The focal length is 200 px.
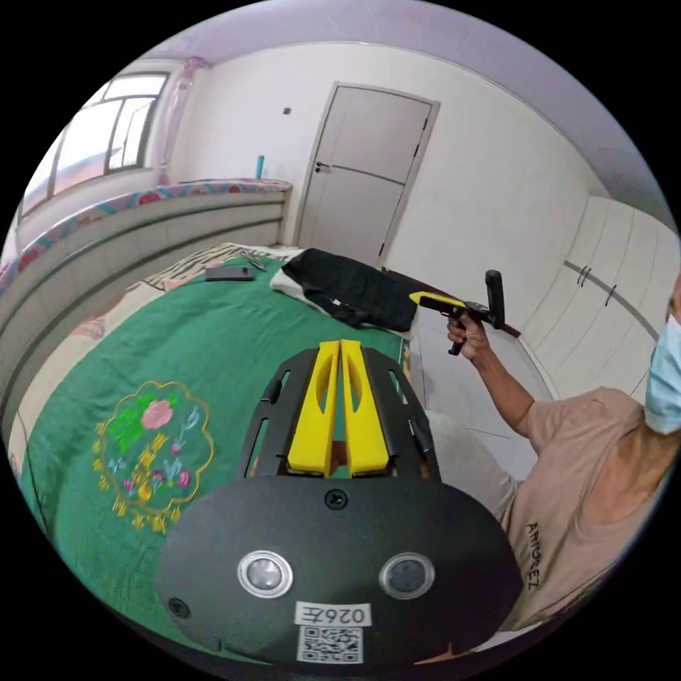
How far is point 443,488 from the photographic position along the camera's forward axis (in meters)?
0.046

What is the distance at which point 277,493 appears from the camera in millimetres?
45

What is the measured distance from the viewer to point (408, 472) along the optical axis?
58mm

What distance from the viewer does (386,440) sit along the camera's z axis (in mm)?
69

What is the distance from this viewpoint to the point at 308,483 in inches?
1.93

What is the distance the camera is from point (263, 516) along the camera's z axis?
0.039 m

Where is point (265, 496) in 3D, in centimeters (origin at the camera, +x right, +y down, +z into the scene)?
(-2.3, 4.3, 4.4)

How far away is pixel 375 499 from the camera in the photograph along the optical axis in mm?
45

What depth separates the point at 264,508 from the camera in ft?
0.135

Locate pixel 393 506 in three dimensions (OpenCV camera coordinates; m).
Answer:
(0.013, 0.044, 0.043)

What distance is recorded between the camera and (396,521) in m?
0.039
